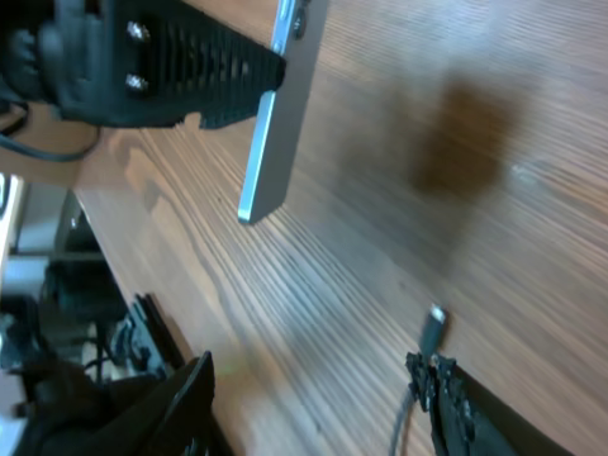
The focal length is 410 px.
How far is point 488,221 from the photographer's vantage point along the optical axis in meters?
0.24

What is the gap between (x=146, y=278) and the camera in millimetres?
561

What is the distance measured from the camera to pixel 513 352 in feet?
0.73

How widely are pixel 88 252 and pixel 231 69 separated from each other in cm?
249.3

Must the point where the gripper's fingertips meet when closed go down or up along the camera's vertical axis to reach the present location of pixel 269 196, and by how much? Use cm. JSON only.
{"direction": "up", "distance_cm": 5.1}

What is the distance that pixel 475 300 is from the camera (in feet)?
0.79

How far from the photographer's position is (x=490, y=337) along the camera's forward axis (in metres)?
0.23

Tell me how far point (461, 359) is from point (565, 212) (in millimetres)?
104

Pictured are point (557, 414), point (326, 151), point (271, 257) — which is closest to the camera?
point (557, 414)

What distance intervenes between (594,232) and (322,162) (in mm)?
200

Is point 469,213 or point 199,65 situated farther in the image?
point 469,213

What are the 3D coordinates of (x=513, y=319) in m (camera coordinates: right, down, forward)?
(0.118, 0.052, 0.224)

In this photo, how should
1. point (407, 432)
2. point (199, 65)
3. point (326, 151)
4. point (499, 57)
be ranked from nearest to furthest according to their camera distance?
point (199, 65), point (499, 57), point (407, 432), point (326, 151)

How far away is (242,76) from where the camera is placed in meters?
0.18

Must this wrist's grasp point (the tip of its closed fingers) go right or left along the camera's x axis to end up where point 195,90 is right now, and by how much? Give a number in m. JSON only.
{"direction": "left", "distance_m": 0.052}

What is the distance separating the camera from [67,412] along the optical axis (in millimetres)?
346

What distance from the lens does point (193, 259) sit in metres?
0.48

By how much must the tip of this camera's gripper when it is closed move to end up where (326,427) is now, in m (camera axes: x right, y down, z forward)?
(0.013, 0.120, 0.222)

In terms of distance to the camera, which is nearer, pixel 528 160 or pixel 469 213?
pixel 528 160

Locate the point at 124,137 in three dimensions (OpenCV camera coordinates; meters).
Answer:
(-0.278, -0.141, 0.650)

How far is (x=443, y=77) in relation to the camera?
0.872 ft

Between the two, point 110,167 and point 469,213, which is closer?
point 469,213

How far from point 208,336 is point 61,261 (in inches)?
86.89

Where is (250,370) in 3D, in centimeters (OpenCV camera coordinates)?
(-5.0, 13.4, 38.9)

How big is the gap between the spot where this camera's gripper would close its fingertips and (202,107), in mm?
141

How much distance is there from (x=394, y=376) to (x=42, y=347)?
7.901ft

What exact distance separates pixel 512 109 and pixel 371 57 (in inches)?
4.73
